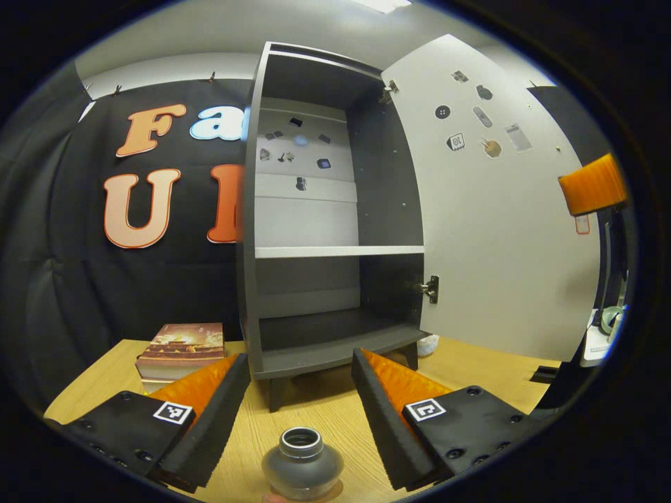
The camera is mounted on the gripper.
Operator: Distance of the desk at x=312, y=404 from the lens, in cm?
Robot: about 34 centimeters
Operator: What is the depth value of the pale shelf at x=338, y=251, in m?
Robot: about 0.33 meters
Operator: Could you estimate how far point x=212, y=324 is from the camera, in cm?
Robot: about 48 centimeters
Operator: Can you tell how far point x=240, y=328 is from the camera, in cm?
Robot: about 66 centimeters
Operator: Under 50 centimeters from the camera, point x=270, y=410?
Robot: yes
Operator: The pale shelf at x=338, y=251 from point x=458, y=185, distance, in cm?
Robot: about 27 centimeters
